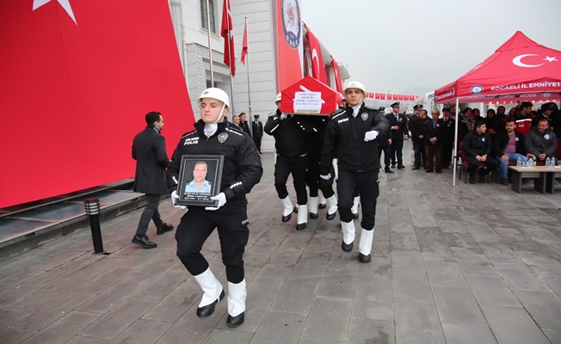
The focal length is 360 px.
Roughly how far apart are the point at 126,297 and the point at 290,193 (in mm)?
5232

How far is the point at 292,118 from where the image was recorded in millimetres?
5648

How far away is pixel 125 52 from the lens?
7.70 m

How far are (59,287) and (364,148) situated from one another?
378cm

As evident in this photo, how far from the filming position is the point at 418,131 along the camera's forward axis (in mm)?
11328

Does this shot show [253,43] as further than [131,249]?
Yes

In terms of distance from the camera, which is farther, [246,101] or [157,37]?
[246,101]

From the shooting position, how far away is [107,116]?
7.10 m

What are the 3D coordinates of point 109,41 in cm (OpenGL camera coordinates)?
(-344, 263, -729)

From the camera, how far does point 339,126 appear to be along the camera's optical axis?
4.41 m

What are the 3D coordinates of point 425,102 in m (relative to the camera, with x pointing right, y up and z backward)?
(9.44, 4.51, -23.52)

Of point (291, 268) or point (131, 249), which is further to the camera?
point (131, 249)

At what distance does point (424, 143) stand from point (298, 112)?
7230mm

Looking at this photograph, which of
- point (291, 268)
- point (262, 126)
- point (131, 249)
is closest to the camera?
point (291, 268)

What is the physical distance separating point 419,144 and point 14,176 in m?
10.6

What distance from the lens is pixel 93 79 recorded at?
22.5 ft

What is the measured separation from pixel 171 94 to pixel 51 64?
3.17m

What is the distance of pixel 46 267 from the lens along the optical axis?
15.0 feet

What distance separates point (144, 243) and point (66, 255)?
104 centimetres

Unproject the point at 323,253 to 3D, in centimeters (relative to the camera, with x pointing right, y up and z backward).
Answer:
(57, -106, -473)

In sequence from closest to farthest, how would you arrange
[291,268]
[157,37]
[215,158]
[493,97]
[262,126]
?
[215,158] < [291,268] < [157,37] < [493,97] < [262,126]

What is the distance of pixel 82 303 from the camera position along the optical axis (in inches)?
142

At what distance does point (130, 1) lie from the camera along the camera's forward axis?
7.91 metres
